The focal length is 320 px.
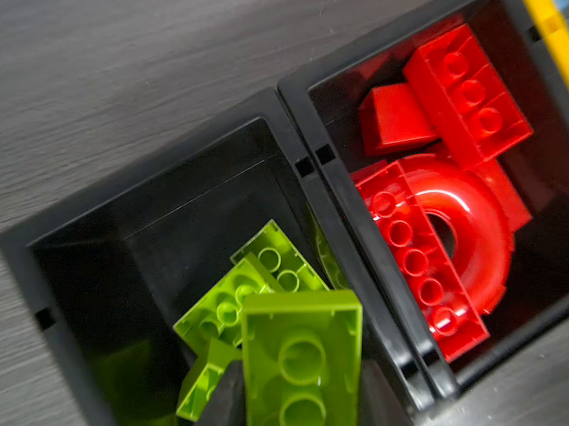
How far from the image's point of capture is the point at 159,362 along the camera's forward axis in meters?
0.17

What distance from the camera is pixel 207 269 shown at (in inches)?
7.90

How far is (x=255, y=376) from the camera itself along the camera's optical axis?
8.8cm

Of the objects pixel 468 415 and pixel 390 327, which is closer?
pixel 390 327

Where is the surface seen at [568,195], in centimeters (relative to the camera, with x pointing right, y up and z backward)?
(14.5, 0.8, -15.4)

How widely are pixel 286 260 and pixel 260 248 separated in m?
0.02

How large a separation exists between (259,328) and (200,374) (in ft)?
0.30

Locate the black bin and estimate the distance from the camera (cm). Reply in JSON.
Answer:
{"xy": [129, 179], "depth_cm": 12.6}

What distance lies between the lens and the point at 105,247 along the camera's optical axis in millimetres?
176

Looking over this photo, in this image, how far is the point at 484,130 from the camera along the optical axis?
152 millimetres

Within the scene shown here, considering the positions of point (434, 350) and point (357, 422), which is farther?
point (434, 350)

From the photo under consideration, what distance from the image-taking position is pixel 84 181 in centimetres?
20.3

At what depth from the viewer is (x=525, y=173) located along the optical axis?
17.2 centimetres

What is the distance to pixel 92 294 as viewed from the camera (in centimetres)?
14.5

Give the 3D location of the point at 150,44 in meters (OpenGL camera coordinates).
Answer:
(-0.087, 0.103, -0.207)

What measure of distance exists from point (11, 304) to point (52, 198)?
2.49 inches

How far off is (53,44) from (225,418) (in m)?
0.24

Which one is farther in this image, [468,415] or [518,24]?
[468,415]

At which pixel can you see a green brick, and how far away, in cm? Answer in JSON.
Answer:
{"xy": [303, 323], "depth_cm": 8.9}
